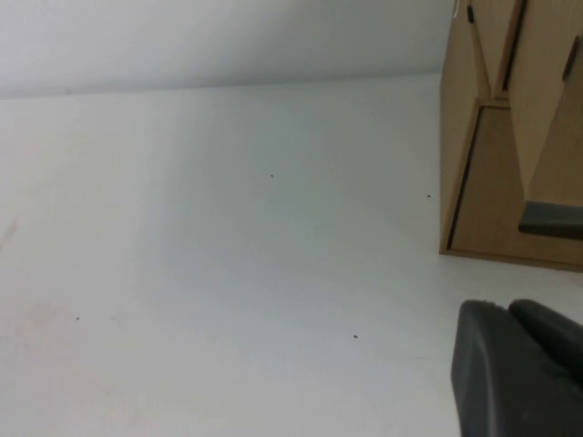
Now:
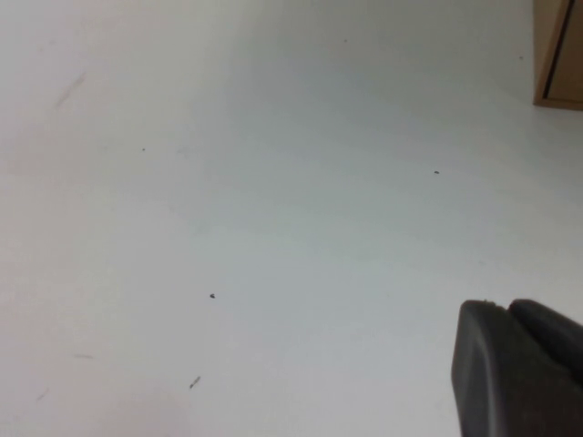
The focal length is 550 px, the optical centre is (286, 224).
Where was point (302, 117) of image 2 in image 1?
[250, 310]
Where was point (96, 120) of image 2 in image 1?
[50, 312]
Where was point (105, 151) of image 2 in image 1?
[59, 352]
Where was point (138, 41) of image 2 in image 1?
[89, 213]
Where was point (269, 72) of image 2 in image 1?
[217, 255]
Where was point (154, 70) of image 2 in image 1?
[106, 249]
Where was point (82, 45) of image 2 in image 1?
[34, 218]
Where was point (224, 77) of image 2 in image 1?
[175, 260]
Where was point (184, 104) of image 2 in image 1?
[137, 291]
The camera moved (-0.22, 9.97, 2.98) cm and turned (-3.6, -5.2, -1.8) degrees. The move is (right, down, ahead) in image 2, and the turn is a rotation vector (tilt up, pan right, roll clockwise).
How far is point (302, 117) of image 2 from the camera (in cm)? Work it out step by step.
In image 1: (250, 310)
Lens distortion: small
Without the rotation = (250, 310) rotated by (3.6, 5.2, 1.8) degrees = (298, 274)
Shift in y = 274 − 117 = 157 px
Pixels from centre = 274 − 224 = 50 px
Depth = (focal length × move down − pixels from centre × move ahead) ÷ shift = (550 × 9.97 − 50 × 2.98) ÷ 157 = (5483.5 − 149) ÷ 157 = 5334.5 ÷ 157 = 34.0 cm
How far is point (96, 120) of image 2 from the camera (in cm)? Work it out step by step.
In image 1: (50, 312)
Lens distortion: small
Without the rotation = (50, 312) rotated by (3.6, 5.2, 1.8) degrees = (107, 268)
Shift in y = 268 − 120 = 148 px
Pixels from centre = 268 − 224 = 44 px
Depth = (focal length × move down − pixels from centre × move ahead) ÷ shift = (550 × 9.97 − 44 × 2.98) ÷ 148 = (5483.5 − 131.12) ÷ 148 = 5352.38 ÷ 148 = 36.2 cm
